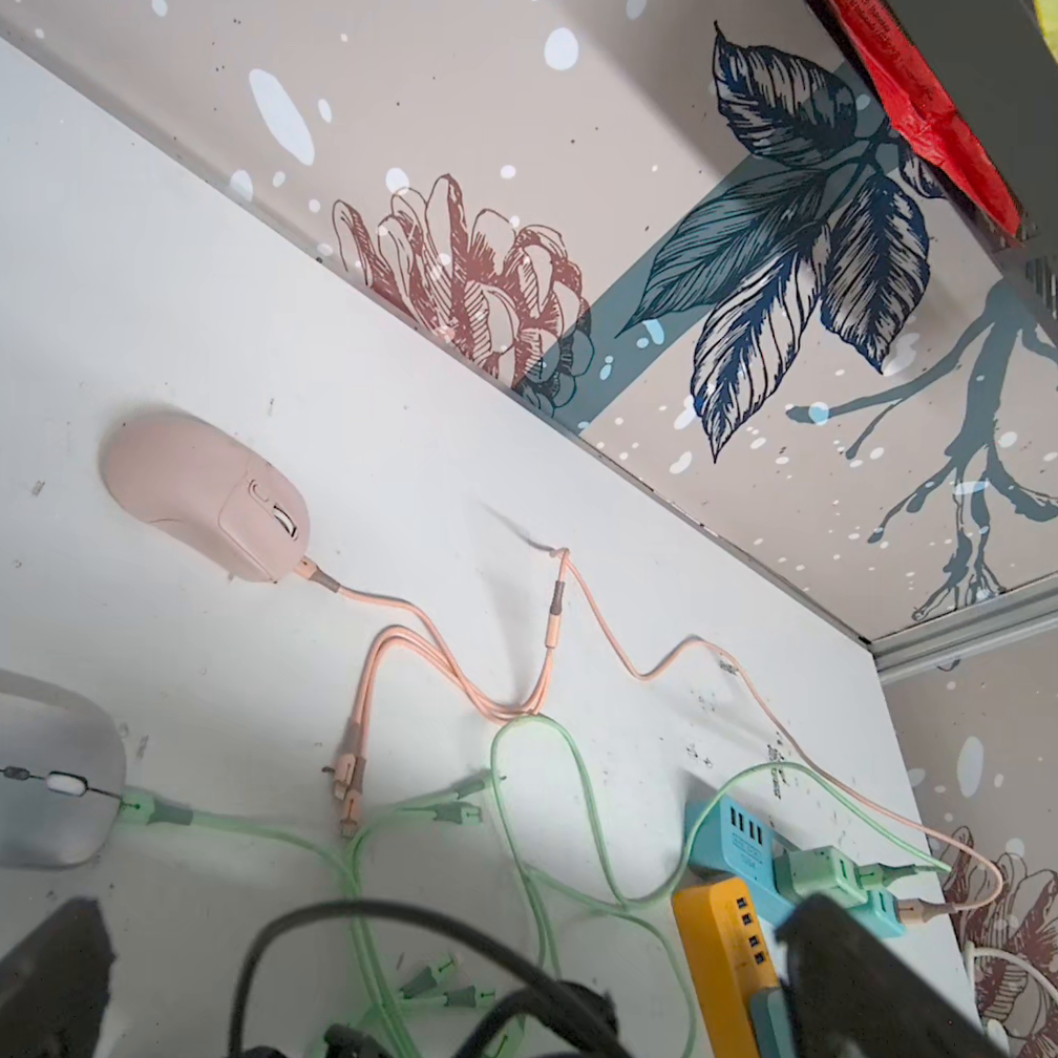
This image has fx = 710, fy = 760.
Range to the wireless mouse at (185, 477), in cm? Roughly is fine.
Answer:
35 cm
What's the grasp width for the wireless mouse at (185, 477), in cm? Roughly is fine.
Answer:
5 cm
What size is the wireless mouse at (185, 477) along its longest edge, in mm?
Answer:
109 mm
